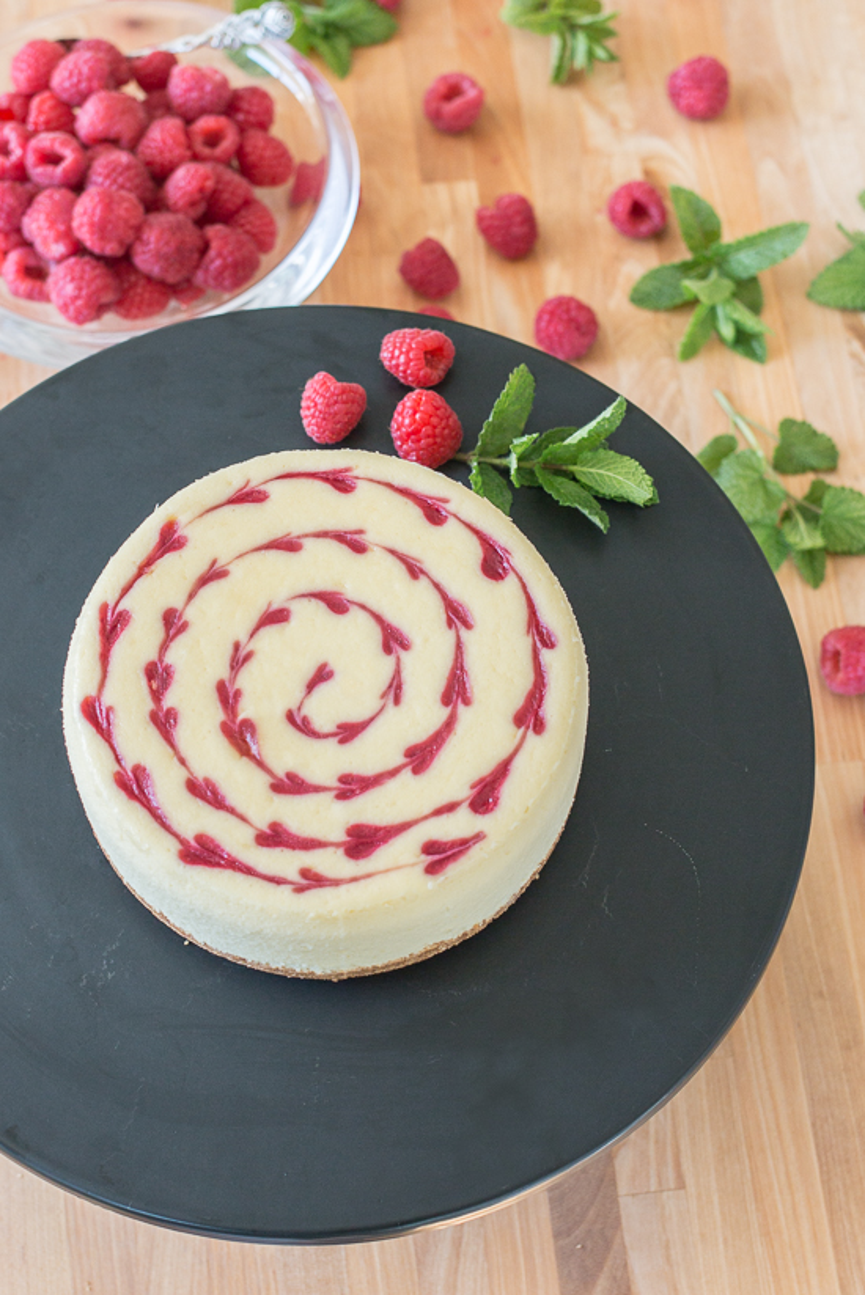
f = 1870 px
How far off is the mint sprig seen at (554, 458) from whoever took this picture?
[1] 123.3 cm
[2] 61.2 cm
[2] 61.2 cm
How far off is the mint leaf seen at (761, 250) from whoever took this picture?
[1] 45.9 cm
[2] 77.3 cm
[2] 77.3 cm
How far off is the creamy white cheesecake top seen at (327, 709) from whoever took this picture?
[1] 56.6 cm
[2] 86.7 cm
[1] 56.6 cm
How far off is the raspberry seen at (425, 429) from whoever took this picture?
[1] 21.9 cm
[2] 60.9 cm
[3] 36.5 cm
[2] 60.9 cm
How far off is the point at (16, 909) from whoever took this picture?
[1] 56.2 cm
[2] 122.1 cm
[1] 56.2 cm
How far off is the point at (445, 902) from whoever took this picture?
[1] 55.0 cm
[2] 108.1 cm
[1] 55.0 cm
